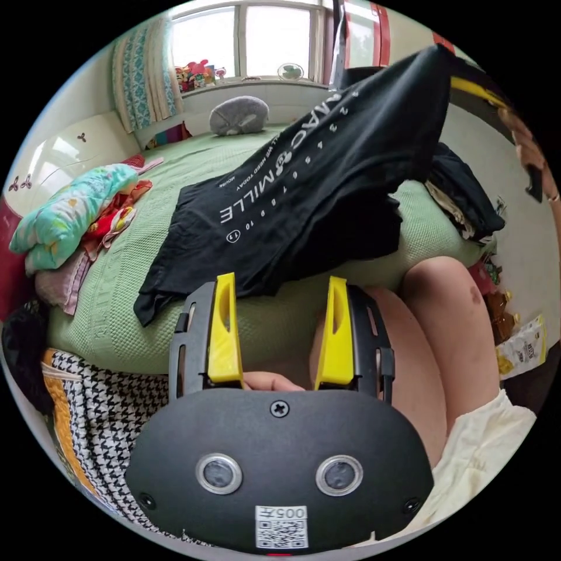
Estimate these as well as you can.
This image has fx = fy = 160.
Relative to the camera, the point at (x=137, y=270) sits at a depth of 29.5 cm.
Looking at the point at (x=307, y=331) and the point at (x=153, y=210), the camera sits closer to the point at (x=307, y=331).
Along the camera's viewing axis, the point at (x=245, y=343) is 27.5 cm out.
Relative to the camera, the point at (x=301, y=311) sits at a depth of 28.6 cm.
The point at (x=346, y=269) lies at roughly 30.2 cm from the camera.
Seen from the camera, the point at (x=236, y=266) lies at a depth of 29.6 cm.
